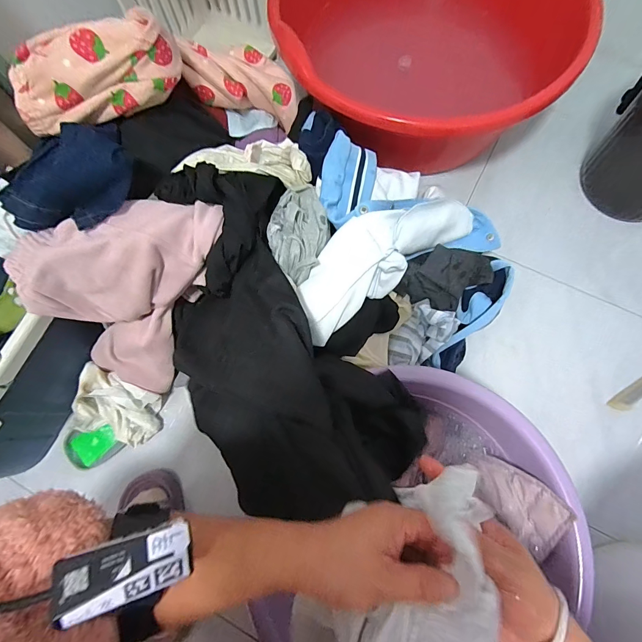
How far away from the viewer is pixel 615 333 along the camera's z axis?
65.0 cm

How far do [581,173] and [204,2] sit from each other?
36.57 inches

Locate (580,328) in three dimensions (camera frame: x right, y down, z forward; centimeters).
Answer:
(50.2, 1.6, 65.7)

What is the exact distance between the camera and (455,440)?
50.9cm

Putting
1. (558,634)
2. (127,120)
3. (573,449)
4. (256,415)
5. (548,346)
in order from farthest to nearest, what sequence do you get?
(548,346) > (573,449) > (127,120) > (256,415) > (558,634)

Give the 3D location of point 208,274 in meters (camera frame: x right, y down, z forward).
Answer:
(-0.162, -0.066, 0.499)

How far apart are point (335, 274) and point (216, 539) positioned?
0.367m

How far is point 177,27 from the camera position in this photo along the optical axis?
0.815 m

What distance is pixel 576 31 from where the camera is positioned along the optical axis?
0.688 meters

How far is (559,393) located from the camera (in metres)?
0.632

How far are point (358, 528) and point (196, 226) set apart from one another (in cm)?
41.0

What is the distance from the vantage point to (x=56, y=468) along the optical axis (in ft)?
2.045

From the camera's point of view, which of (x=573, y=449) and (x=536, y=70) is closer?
(x=573, y=449)

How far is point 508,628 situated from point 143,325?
1.829 ft

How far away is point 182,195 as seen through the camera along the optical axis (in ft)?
1.510

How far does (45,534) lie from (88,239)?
13.48 inches

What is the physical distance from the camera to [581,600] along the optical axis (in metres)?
0.383

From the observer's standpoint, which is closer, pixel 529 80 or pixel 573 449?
pixel 573 449

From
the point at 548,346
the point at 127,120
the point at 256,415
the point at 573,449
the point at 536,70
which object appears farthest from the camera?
the point at 536,70

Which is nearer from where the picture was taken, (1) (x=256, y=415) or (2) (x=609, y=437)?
(1) (x=256, y=415)

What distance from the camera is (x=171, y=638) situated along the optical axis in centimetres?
53.2

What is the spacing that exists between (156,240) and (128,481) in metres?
0.436

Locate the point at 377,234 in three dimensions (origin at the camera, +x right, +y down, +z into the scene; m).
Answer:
(0.085, -0.129, 0.520)
